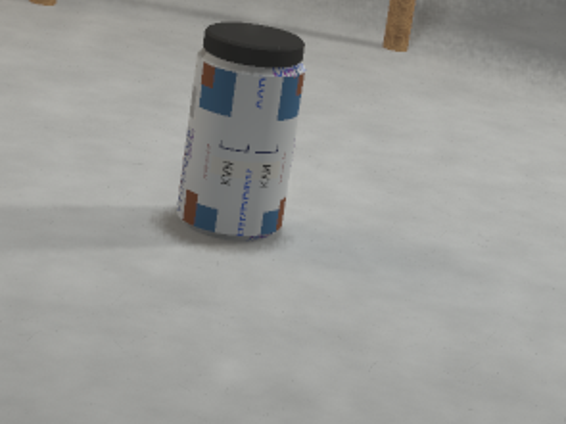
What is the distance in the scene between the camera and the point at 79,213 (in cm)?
127.0

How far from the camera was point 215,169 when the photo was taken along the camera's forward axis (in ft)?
4.07

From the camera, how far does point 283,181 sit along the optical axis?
126.1 centimetres

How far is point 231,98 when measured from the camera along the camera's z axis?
4.011 feet

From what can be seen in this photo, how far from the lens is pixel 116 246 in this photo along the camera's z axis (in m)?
1.22
